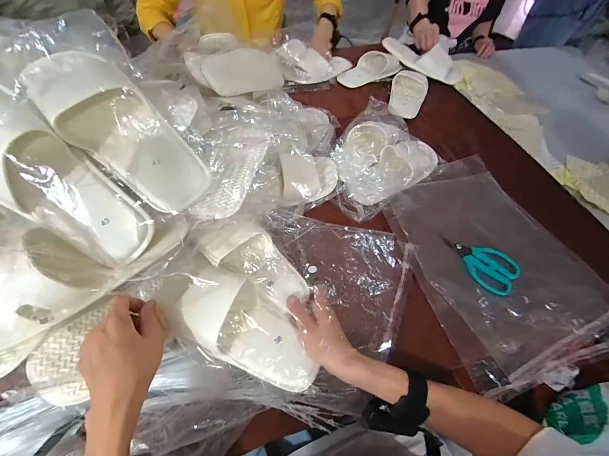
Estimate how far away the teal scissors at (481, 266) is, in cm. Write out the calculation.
Edge pixels: (440, 235), (518, 276)
Physical size across the line of sight ≈ 16.2 cm
Apparent size = √((518 − 440)² + (276 − 235)²) = 88 px
Focal length ≈ 270 px
Depth = focal length × physical size ÷ apparent size = 270 × 16.2 ÷ 88 = 49.7 cm
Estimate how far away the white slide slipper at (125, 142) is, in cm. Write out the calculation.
Edge pixels: (43, 56), (192, 203)
Physical size across the line of sight ≈ 26.2 cm
Apparent size = √((192 − 43)² + (203 − 56)²) = 209 px
Depth = focal length × physical size ÷ apparent size = 270 × 26.2 ÷ 209 = 33.8 cm
